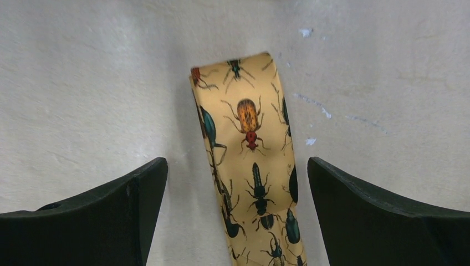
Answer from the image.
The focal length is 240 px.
camera range to the fabric located at (237, 90): 0.12 m.
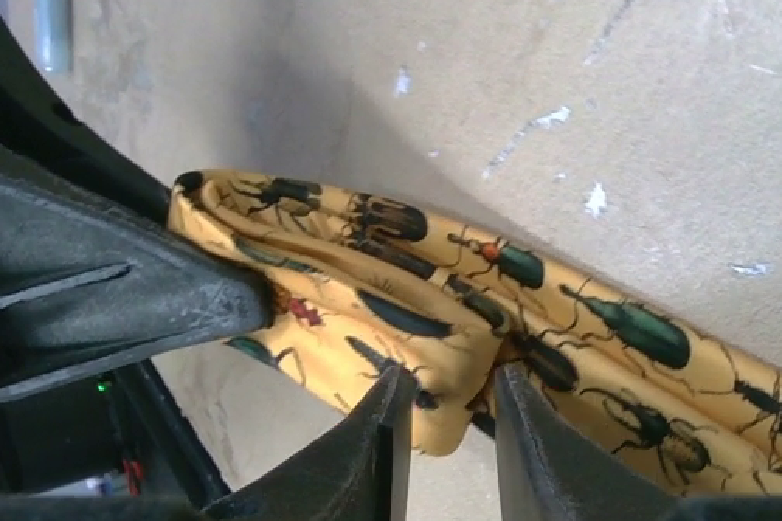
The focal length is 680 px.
camera range to the fabric located at (407, 290): 0.16 m.
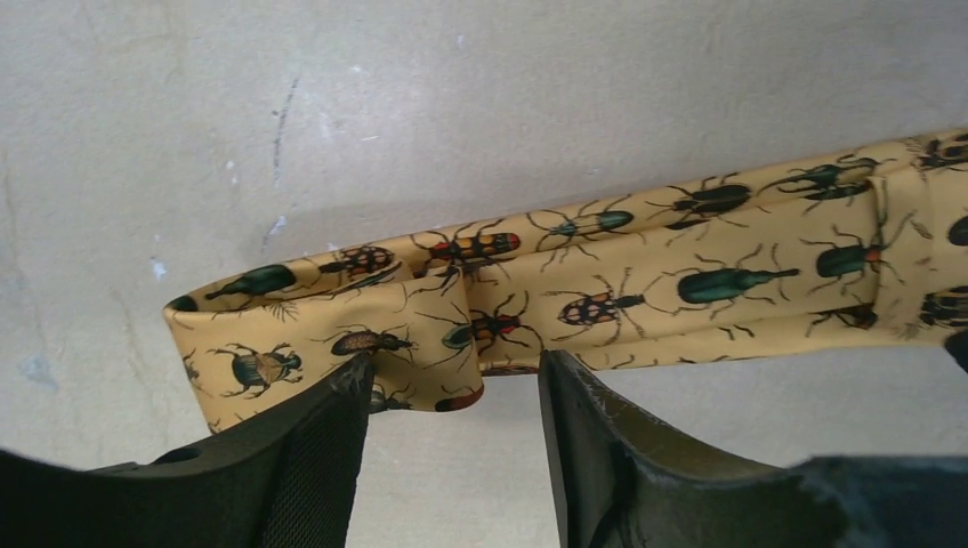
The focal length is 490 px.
camera range to the fabric located at (791, 257): 0.14 m.
